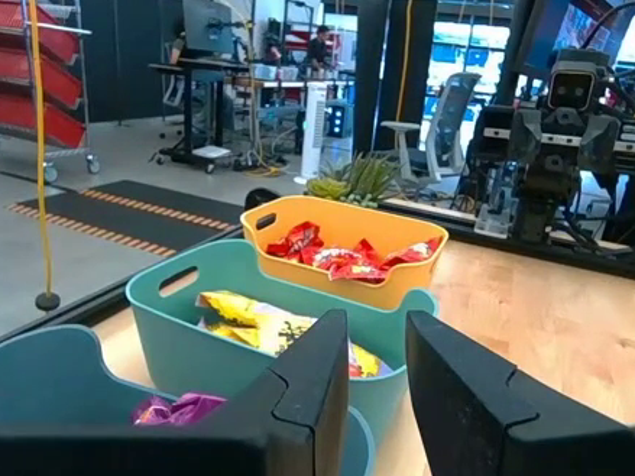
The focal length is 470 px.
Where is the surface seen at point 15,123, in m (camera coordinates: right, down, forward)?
(-2.232, -0.844, 3.586)

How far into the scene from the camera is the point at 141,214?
3.22 metres

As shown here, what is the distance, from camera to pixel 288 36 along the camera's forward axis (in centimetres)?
453.7

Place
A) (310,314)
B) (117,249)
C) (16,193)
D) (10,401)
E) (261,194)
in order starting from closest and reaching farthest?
(10,401) < (310,314) < (261,194) < (117,249) < (16,193)

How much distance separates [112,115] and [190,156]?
0.96 m

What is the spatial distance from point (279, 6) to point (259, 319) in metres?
4.73

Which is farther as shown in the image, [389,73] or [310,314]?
[389,73]

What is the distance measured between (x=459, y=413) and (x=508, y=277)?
58.8 centimetres

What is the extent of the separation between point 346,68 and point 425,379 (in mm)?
4813

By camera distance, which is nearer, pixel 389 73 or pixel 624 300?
pixel 624 300

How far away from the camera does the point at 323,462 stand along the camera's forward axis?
0.06 m

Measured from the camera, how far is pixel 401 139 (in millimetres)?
3392

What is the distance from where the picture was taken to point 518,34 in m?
1.00

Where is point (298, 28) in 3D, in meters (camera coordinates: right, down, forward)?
(-0.173, -2.008, 4.539)

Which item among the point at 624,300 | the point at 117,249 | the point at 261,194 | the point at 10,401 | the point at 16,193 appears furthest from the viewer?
the point at 16,193

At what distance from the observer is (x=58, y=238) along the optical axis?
2764 mm

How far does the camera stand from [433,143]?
3146mm

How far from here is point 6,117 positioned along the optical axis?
361.3 centimetres

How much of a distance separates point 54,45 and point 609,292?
4160 mm

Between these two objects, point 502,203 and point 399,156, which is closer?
point 502,203

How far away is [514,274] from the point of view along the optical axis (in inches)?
24.56

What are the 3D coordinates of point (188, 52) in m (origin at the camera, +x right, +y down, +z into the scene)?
(-1.128, -1.631, 4.221)

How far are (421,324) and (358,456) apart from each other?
0.14 m
